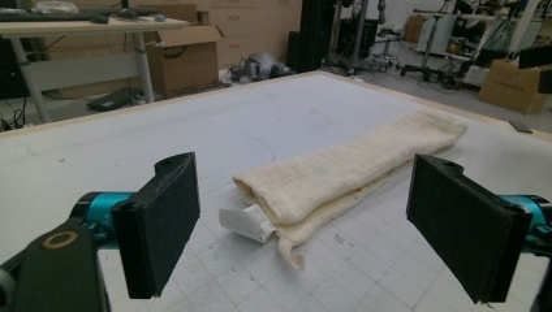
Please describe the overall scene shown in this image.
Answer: Two black gripper jaws with teal parts extend over a large white work surface on which a cream-coloured item rests. Behind the surface is a cluttered room containing cardboard boxes, a desk, drawers and various pieces of equipment.
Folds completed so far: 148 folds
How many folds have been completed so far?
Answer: A total of 148 folds have been completed so far.
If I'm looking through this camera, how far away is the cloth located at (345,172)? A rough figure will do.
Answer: Roughly 258mm from the viewpoint.
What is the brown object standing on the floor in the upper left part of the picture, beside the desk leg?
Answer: A cardboard box.
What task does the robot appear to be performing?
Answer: The robot appears to be handling or folding a piece of fabric.
